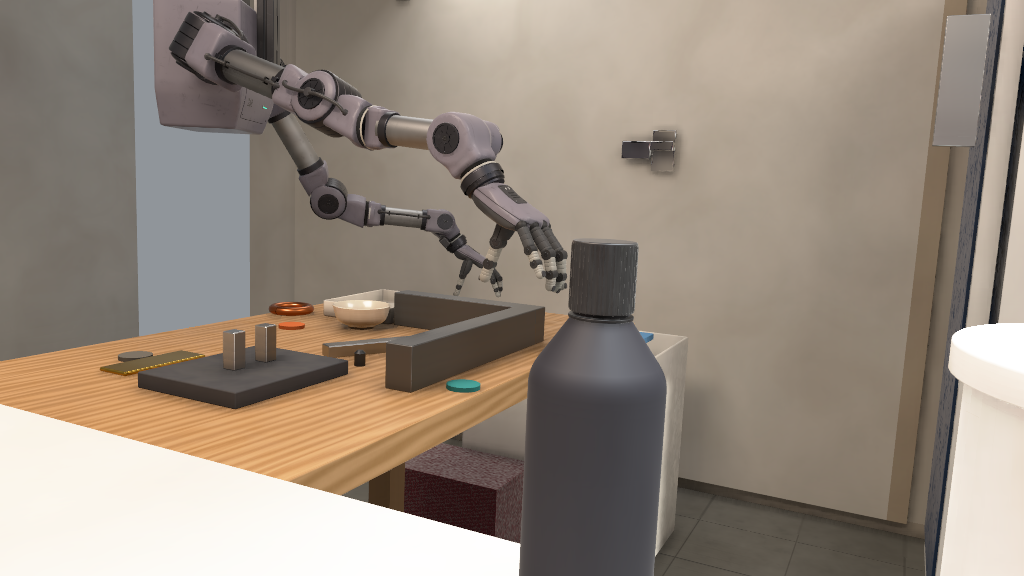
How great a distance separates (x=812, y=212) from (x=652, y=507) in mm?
2339

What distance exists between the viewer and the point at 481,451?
7.181ft

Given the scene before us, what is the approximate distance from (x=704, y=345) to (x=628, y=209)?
54.1 cm

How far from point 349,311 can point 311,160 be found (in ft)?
2.638

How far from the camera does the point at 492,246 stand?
1147 mm

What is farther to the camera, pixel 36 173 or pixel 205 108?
pixel 36 173

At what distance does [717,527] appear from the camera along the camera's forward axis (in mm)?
2518

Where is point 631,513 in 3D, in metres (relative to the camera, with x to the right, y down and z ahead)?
(0.056, 0.105, 0.367)

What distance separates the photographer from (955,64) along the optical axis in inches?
65.36

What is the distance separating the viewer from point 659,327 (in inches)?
109.34

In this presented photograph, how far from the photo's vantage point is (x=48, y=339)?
410.4 cm

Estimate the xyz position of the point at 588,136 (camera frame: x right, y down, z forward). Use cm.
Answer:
(27.4, -54.2, 282.3)

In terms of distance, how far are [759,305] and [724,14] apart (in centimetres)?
95.9

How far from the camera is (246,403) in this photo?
895 millimetres

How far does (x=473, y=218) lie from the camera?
3068 mm

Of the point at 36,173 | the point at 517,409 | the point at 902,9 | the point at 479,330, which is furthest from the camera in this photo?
the point at 36,173

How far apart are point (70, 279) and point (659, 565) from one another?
3470 mm

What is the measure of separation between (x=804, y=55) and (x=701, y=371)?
1.081 m

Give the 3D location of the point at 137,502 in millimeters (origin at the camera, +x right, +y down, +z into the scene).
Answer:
(-254, 145, 535)

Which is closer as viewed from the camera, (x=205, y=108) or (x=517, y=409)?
(x=205, y=108)

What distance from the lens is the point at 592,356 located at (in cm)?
36.3

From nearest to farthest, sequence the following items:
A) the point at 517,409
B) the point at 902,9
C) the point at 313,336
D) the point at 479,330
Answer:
the point at 479,330, the point at 313,336, the point at 517,409, the point at 902,9

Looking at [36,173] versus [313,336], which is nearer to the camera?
[313,336]
